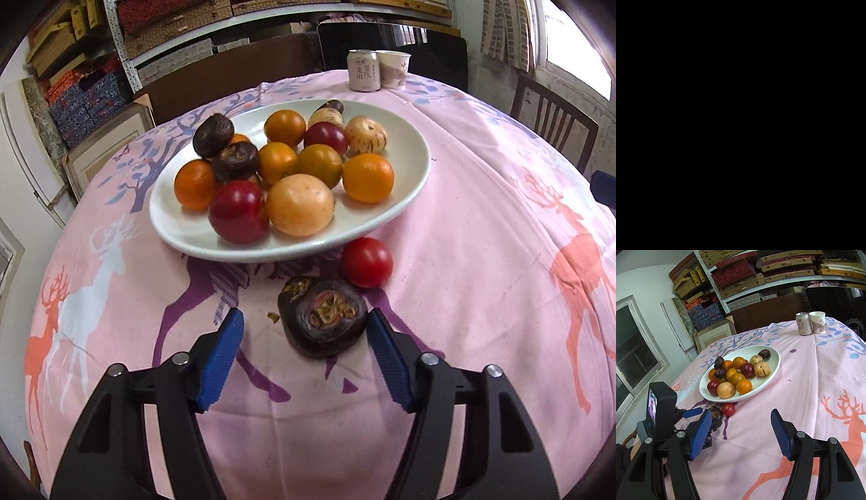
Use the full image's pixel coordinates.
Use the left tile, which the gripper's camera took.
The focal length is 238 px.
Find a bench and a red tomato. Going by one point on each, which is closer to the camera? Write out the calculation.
Bench: at (481, 215), depth ≈ 15.4 cm
Red tomato: at (367, 262), depth ≈ 12.2 cm
Compare the depths: 12.2 < 15.4
Closer to the camera: red tomato
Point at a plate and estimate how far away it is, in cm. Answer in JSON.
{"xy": [417, 181], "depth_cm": 14.0}
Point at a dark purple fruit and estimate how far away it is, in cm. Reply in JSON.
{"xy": [322, 317], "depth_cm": 10.9}
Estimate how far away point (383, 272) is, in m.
0.12
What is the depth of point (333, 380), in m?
0.11
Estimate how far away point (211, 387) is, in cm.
6.9
